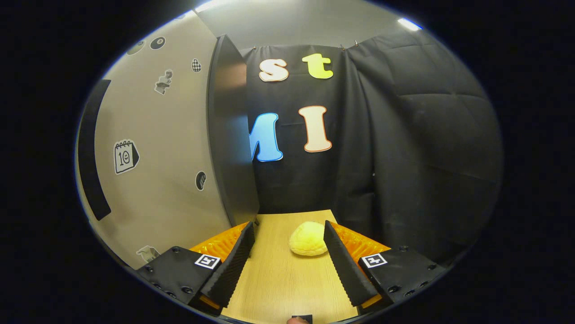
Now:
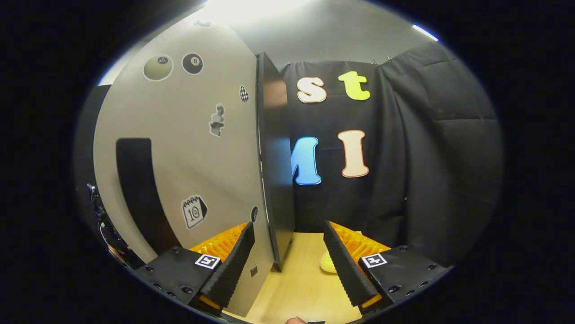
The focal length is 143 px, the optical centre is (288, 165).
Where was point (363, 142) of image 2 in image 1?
[325, 117]
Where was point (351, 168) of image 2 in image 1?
[313, 143]
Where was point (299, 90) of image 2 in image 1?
[261, 70]
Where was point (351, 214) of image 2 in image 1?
[318, 192]
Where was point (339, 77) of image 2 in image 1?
[303, 59]
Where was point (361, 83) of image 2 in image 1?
[324, 64]
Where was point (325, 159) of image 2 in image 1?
[286, 135]
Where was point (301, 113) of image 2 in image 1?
[261, 91]
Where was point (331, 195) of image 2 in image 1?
[295, 171]
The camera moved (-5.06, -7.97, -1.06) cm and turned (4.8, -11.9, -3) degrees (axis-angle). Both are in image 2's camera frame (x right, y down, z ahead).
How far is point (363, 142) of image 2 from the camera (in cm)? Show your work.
In image 1: (325, 117)
Lens distortion: too large to triangulate
Depth ≈ 73.6 cm
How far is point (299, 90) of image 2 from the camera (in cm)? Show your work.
In image 1: (261, 70)
Lens distortion: too large to triangulate
Depth ≈ 80.2 cm
